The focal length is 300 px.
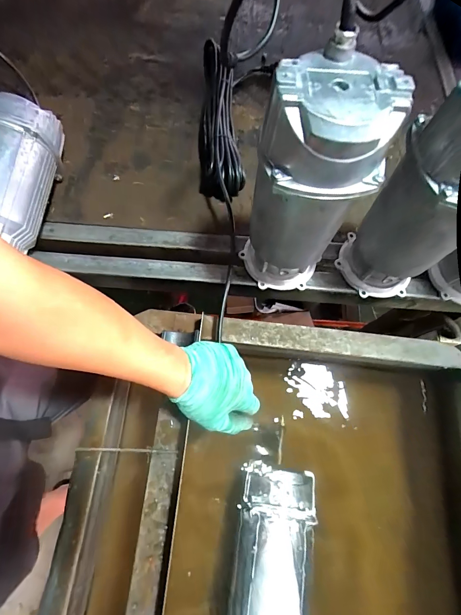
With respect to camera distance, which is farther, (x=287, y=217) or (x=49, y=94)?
(x=49, y=94)

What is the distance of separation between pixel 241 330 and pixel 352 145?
30.5 centimetres

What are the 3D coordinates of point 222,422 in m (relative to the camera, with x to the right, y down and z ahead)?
(-0.010, 0.147, 0.384)

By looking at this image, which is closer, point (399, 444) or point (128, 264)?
point (128, 264)

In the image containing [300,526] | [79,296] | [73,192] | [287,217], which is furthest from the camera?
[73,192]

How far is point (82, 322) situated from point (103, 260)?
0.310 metres

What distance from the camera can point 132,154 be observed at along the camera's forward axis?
2.022 ft

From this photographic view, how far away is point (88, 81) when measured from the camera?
2.159ft

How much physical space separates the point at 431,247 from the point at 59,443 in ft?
4.541

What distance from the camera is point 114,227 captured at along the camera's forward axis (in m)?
0.557

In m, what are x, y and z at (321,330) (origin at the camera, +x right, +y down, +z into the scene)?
(0.149, 0.038, 0.492)

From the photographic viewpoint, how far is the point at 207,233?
560 mm

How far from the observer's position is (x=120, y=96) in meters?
0.656

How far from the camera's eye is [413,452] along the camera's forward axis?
62.0 centimetres

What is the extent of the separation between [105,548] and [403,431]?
0.608m

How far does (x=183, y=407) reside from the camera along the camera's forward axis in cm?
37.8

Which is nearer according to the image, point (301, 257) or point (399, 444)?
point (301, 257)

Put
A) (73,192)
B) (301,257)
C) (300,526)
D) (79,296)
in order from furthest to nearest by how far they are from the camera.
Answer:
(73,192), (300,526), (301,257), (79,296)

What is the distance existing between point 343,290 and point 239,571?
1.539 ft

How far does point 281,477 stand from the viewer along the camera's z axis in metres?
0.488

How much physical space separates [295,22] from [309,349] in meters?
0.903

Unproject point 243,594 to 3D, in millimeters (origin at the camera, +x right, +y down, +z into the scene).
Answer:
(19, 418, 438)

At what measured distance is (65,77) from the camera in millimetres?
675
